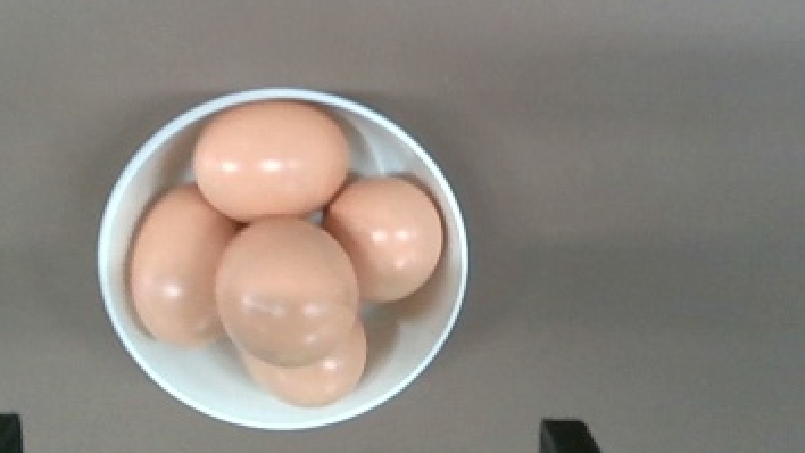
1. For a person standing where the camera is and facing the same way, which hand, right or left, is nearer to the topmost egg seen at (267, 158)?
Left.
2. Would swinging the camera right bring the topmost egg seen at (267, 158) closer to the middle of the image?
No.
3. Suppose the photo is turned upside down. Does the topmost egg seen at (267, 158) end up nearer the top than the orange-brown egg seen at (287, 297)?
No.
